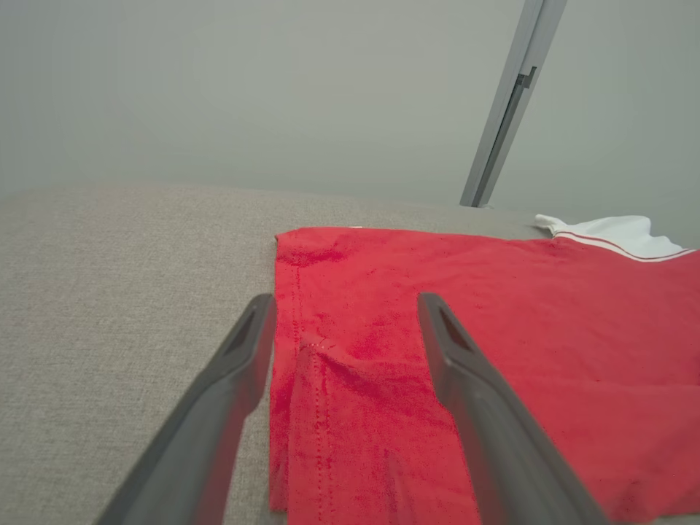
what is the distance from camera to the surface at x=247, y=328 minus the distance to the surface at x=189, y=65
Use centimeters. -49.3 cm
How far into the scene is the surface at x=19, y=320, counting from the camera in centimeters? 20.9 cm
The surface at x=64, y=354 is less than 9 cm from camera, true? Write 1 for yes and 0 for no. 0
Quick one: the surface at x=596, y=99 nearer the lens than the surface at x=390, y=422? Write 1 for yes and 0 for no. 0
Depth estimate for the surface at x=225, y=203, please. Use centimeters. 36.8 cm
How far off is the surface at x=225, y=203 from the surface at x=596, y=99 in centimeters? 68.0 cm
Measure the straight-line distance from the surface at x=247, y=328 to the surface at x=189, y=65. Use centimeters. 63.7 cm
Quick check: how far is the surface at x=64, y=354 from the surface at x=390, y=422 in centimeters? 18.0 cm
